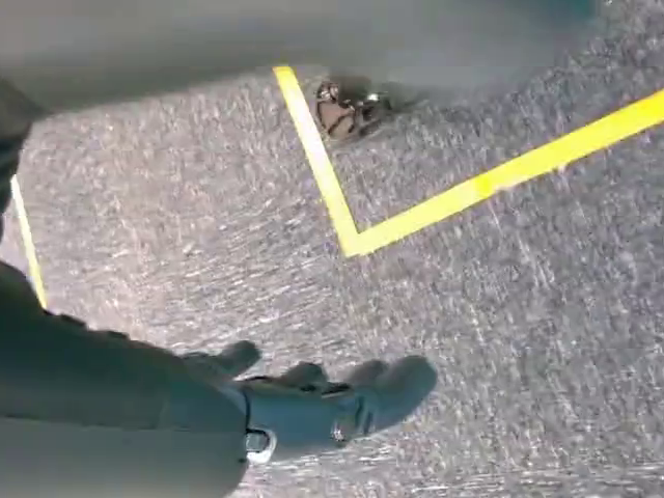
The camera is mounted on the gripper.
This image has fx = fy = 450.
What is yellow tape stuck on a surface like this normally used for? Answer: Marking out an area.
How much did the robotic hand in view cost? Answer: I can't tell from the photo.
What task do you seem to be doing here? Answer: Possibly reaching for the small brownish object; it's not certain.
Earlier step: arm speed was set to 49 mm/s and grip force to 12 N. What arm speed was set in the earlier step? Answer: 49 mm/s
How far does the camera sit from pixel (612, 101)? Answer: 38.7 cm.
